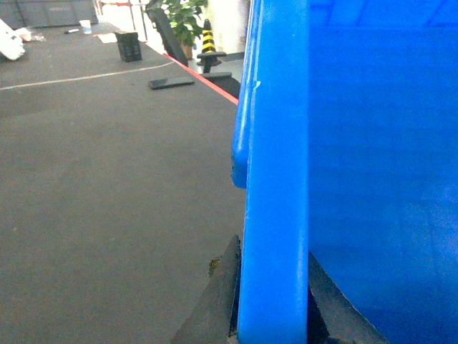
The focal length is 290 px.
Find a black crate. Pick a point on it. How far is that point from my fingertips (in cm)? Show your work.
Where the fingertips would meet: pixel (262, 244), depth: about 10.0 cm
Black crate: pixel (129, 46), depth: about 140.5 cm
Ahead = object depth - fingertip depth = 140.5 - 10.0 = 130.5 cm
Right of the fingertips: about -53.6 cm
Down from the fingertips: about -66.6 cm
Distance = sqrt(ahead^2 + right^2 + down^2) = sqrt(130.5^2 + (-53.6)^2 + (-66.6)^2) = 156.0 cm
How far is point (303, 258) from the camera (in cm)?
7.0
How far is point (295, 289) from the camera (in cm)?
6.8
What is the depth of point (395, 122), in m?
0.247
